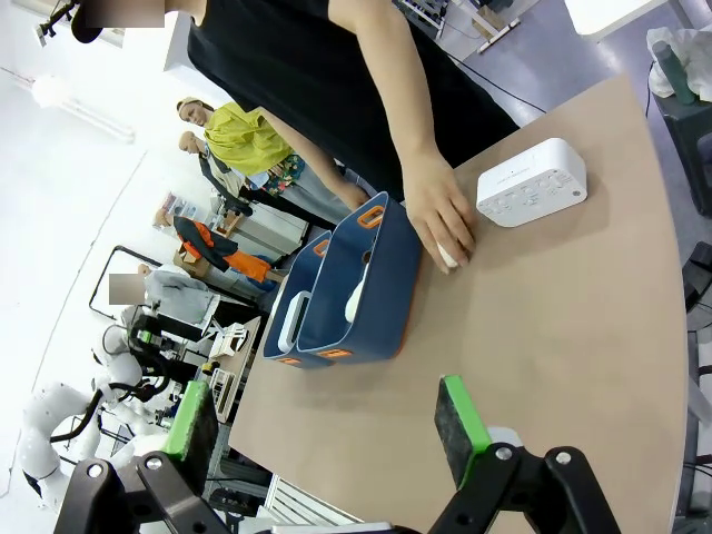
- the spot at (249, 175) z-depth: 228.0 centimetres.
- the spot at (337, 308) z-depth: 77.1 centimetres.
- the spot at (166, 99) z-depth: 381.0 centimetres.
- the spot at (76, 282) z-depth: 394.9 centimetres.
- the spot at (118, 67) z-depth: 338.1 centimetres.
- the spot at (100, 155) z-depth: 425.0 centimetres.
